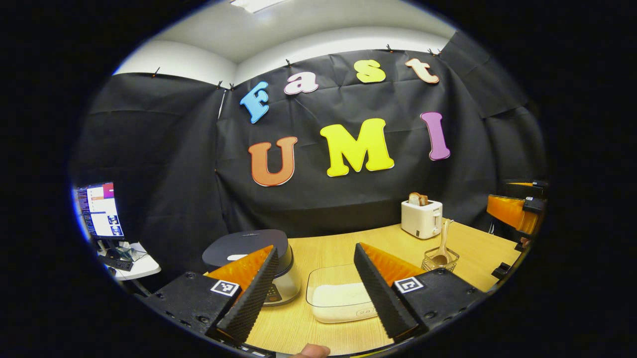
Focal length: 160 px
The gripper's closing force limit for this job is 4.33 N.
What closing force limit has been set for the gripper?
4.33 N
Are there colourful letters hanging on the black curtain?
Yes, several colourful letters are hanging on the black curtain.
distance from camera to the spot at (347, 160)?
Around 0.771 m.
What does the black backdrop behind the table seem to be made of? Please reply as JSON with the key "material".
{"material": "fabric"}
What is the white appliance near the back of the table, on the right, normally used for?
Toasting bread
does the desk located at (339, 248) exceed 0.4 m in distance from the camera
Yes.
